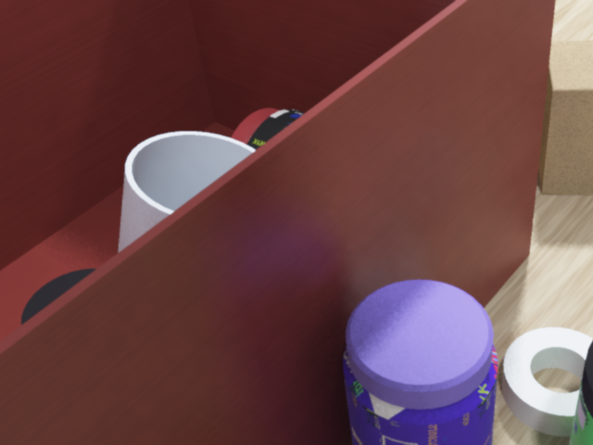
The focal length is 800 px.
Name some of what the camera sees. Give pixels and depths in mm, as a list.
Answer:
- jar (420,367): 310 mm

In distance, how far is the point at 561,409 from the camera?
1.353 ft

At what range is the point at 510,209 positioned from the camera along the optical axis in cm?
46.8

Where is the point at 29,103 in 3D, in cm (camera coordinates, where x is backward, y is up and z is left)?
(-54.0, 8.0, 17.9)

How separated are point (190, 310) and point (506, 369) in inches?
9.04

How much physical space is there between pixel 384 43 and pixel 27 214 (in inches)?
10.99

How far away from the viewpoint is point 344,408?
393 millimetres

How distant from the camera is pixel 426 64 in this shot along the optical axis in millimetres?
331

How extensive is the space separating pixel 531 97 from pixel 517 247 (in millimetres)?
112

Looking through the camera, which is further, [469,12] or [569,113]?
[569,113]

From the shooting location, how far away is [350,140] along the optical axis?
0.308 m

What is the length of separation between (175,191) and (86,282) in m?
0.235

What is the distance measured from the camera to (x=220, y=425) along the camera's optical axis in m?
0.312

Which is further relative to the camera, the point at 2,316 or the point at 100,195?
the point at 100,195

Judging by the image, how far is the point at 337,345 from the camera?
36.3 cm

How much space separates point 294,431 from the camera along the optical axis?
0.361 metres

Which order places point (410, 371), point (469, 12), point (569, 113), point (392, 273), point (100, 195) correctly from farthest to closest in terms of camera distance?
point (100, 195) → point (569, 113) → point (392, 273) → point (469, 12) → point (410, 371)

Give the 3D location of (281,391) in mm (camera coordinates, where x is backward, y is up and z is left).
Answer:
(-339, -72, 6)
